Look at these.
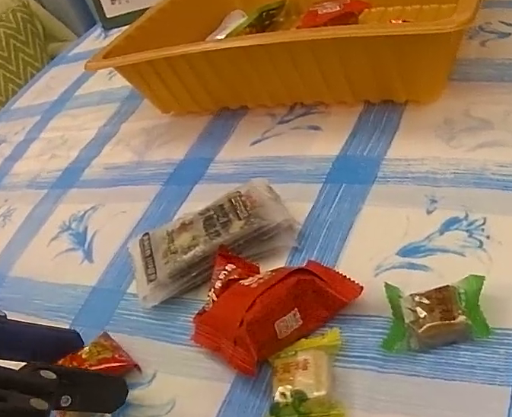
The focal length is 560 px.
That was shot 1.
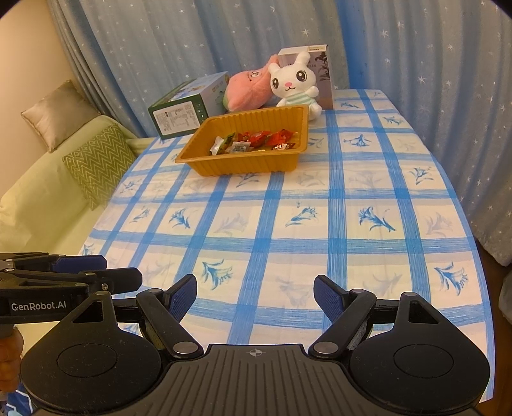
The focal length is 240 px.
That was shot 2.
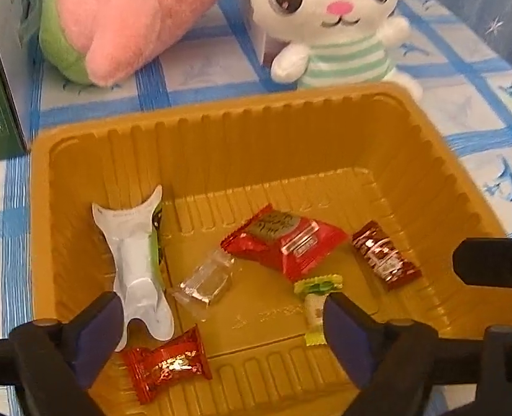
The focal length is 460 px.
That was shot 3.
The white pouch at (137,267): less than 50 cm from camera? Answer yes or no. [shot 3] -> yes
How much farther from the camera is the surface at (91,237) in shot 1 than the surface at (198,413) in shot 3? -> 11.9 cm
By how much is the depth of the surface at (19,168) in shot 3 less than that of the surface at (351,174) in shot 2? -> 8.7 cm
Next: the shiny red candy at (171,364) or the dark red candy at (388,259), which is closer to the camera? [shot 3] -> the shiny red candy
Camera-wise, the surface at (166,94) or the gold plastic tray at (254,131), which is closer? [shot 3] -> the gold plastic tray at (254,131)
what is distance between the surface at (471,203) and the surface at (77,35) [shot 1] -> ~147.9 cm
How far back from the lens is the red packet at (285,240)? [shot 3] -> ~27.7 cm
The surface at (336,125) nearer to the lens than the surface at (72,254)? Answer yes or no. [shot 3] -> no
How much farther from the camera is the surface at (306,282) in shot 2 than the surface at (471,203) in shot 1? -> 4.4 cm
